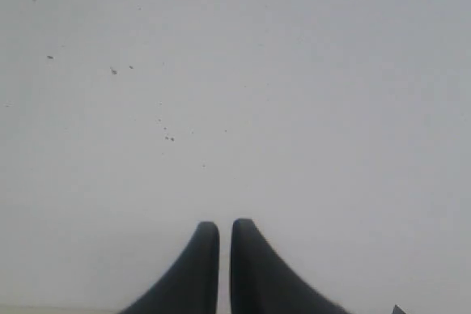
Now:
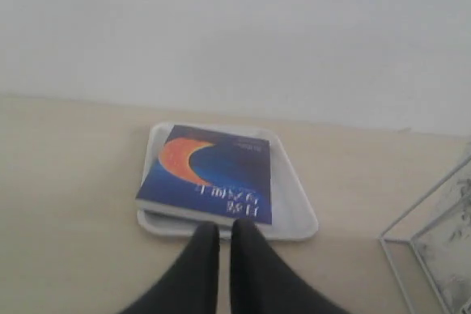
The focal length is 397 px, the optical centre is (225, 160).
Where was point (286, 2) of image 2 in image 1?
[176, 215]
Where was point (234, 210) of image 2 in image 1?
out of view
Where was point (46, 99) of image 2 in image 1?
out of view
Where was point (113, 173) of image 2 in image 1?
out of view
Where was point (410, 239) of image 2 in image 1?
out of view
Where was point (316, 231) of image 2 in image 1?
out of view
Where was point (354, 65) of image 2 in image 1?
hidden
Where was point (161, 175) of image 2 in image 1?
out of view
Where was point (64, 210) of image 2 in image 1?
out of view
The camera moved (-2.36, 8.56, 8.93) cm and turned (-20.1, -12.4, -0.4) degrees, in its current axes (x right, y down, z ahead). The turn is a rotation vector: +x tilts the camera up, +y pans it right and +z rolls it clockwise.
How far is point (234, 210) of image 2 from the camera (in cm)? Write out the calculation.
Same point in image 1: out of view, so can't triangulate
Depth by eye ≈ 43.0 cm
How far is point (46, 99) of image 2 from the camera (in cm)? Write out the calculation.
Same point in image 1: out of view, so can't triangulate
Depth by eye ≈ 67.7 cm
